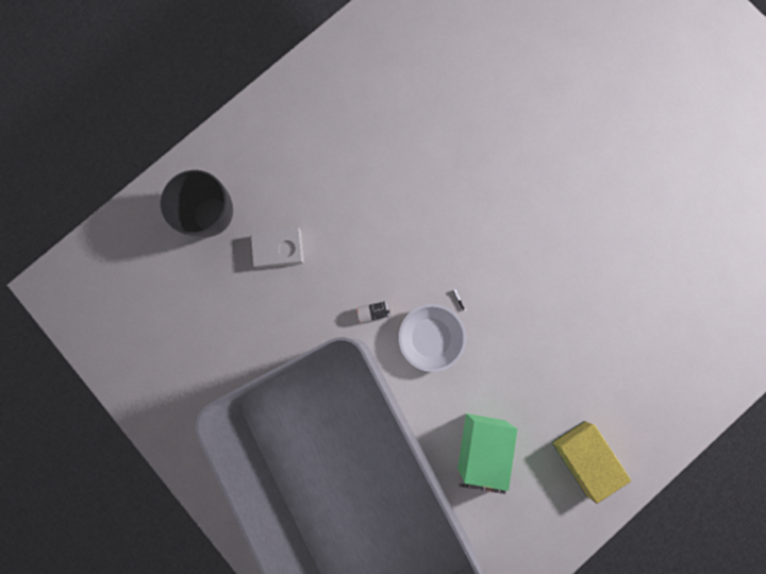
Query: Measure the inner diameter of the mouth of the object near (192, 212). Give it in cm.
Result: 9.3 cm
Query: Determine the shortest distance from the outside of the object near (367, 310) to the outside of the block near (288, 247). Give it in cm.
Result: 11.3 cm
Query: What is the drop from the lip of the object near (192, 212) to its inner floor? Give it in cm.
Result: 8.3 cm
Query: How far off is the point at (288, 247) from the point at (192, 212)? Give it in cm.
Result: 17.2 cm
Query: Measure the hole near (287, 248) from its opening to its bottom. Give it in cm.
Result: 0.6 cm
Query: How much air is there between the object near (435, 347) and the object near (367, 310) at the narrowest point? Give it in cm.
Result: 2.3 cm
